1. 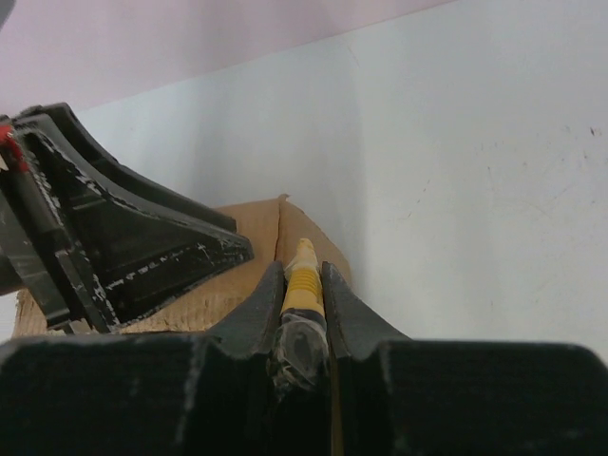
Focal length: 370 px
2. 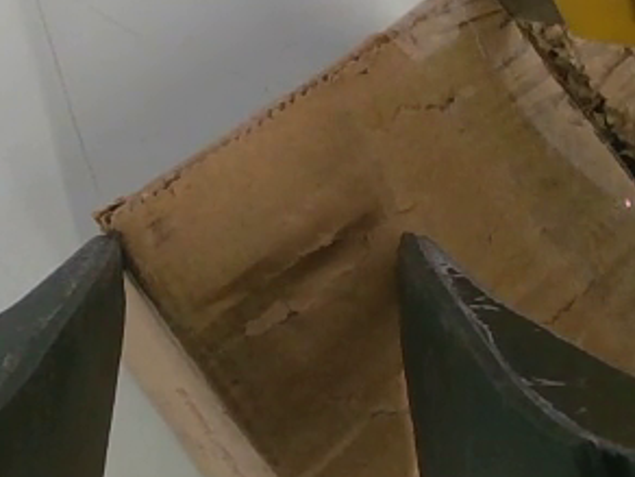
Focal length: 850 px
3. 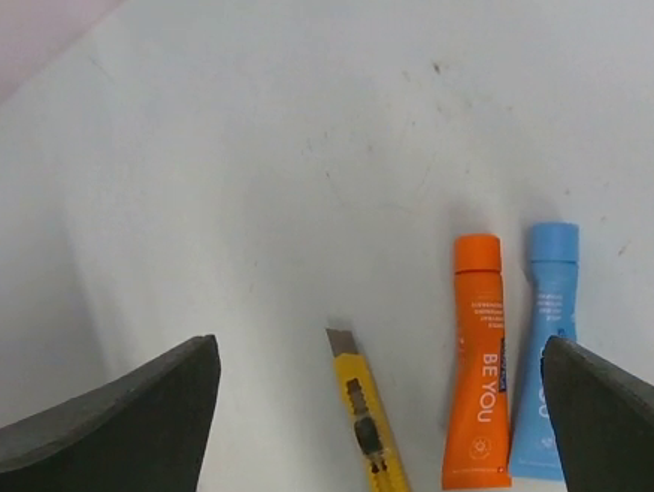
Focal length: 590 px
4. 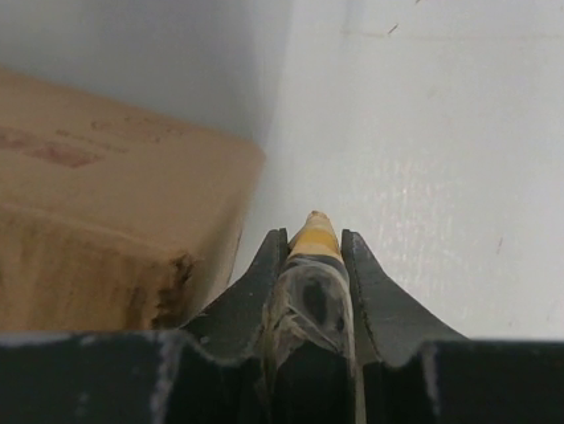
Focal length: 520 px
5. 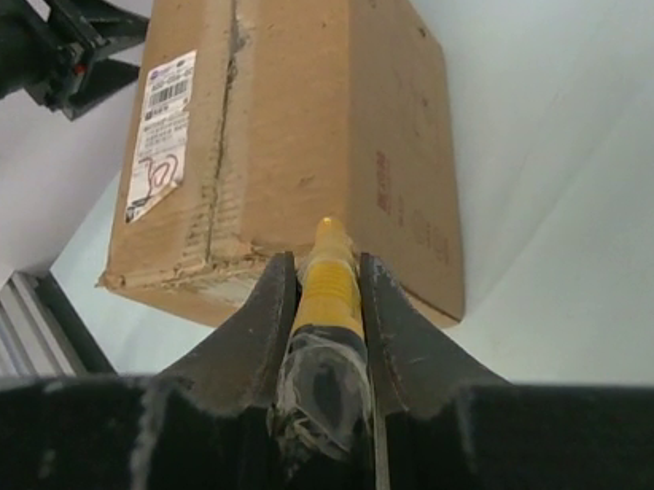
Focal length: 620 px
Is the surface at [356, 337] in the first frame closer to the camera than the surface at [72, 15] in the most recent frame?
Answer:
Yes
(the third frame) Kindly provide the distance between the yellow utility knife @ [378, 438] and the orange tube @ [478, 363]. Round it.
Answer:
About 0.08 meters
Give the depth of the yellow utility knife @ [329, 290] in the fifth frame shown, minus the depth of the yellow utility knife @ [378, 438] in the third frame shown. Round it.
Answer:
-0.25 meters
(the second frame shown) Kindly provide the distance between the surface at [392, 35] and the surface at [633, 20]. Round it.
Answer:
About 0.05 meters
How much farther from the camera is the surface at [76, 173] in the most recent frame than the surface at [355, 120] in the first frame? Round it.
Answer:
0.30 meters
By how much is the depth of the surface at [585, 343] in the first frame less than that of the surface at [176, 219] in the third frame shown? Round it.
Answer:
0.15 meters
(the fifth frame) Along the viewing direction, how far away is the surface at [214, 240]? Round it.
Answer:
About 0.37 meters
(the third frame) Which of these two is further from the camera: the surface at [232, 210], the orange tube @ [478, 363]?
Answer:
The surface at [232, 210]
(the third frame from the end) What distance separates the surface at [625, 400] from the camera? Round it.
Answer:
About 0.10 meters
